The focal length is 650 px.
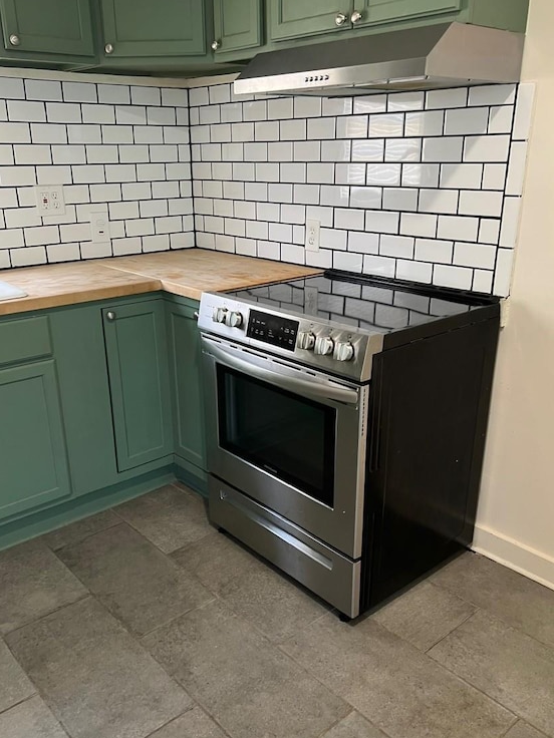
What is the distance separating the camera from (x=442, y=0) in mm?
1709

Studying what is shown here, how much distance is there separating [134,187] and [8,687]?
2188mm

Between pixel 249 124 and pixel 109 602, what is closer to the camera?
pixel 109 602

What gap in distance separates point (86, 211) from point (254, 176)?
0.78m

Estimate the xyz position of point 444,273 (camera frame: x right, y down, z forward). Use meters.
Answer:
(0.58, -0.33, 2.25)

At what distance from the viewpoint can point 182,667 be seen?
182 cm

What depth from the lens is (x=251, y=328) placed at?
2.02 m

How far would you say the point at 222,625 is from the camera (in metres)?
1.98

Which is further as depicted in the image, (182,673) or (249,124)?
(249,124)

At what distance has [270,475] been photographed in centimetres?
213

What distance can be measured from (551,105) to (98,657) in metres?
2.06

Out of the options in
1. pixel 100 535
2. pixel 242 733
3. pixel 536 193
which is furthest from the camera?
pixel 100 535

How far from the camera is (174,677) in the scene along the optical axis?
1.79 m

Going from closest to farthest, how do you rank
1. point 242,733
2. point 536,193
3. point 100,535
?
point 242,733 < point 536,193 < point 100,535

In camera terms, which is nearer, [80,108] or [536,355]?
[536,355]

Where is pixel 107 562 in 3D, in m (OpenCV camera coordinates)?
(-0.61, 0.70, 2.31)

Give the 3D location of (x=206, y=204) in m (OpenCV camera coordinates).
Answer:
(-0.35, -0.82, 3.23)

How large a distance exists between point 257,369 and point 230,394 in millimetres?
253

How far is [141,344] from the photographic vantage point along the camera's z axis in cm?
255

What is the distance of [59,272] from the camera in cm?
269

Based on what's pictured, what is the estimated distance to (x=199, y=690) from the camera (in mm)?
1741

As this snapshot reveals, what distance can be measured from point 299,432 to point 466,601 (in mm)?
792

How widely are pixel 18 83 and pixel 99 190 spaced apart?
531 millimetres
